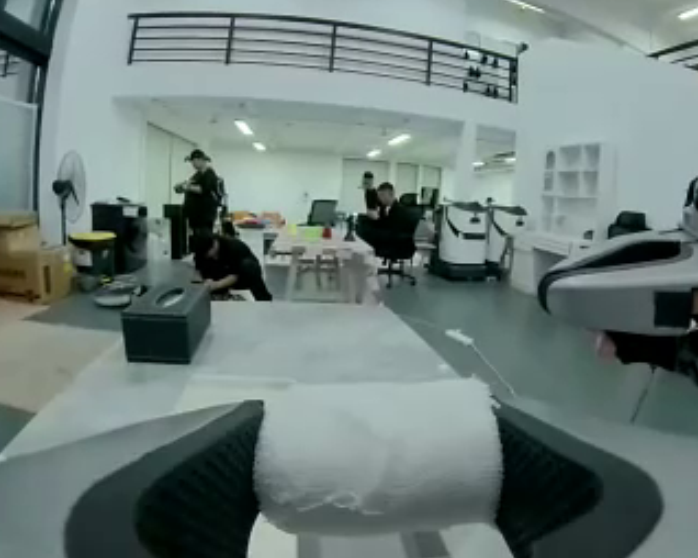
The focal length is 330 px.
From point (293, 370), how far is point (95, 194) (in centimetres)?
448.8

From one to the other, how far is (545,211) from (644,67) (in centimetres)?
210.1

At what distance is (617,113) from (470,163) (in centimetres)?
225.2

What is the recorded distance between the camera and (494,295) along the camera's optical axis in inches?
144.18

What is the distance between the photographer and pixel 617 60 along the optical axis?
2542mm

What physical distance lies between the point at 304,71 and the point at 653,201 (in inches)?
174.46

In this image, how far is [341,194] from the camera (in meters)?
8.073

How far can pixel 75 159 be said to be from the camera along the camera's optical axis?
2.819m

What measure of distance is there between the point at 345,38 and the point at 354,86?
762mm

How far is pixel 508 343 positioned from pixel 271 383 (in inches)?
95.15

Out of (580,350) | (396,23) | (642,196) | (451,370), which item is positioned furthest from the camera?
(396,23)

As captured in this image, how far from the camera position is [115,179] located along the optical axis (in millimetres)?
4003

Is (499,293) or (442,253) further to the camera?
(442,253)

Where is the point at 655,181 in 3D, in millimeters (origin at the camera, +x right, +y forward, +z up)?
(2978, 2409, 878)

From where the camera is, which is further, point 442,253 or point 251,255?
point 442,253

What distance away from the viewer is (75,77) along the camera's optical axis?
272.1cm

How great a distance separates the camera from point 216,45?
148.85 inches

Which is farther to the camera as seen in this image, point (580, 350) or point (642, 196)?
point (642, 196)

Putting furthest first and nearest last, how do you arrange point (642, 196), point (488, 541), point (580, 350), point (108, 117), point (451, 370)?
point (108, 117)
point (642, 196)
point (580, 350)
point (451, 370)
point (488, 541)

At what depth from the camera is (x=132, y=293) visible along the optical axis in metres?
2.752

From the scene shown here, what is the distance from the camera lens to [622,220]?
2733 millimetres

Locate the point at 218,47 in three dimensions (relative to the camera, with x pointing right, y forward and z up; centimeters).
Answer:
(-185.7, 379.1, 315.9)

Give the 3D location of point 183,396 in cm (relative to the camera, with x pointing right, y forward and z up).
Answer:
(-19.1, 35.9, -13.8)
